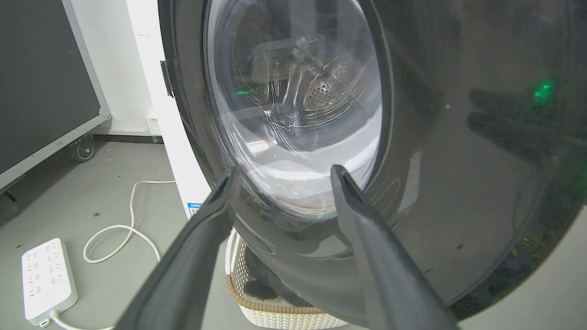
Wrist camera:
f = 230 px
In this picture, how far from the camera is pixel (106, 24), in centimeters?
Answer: Maybe 85.1cm.
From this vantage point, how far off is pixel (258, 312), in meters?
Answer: 0.384m from the camera.
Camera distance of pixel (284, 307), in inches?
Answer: Around 14.7in.
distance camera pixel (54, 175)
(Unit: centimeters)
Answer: That's 91.8cm.
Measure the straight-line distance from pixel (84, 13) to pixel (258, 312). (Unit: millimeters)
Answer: Straight line: 1223mm.
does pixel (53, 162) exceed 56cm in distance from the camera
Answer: Yes
